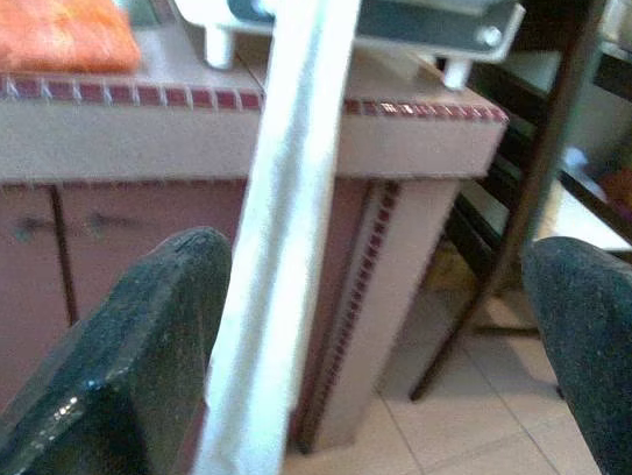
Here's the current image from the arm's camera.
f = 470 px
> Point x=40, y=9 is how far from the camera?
~330 millimetres
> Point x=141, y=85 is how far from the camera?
~344 millimetres
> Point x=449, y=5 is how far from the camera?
~384 millimetres
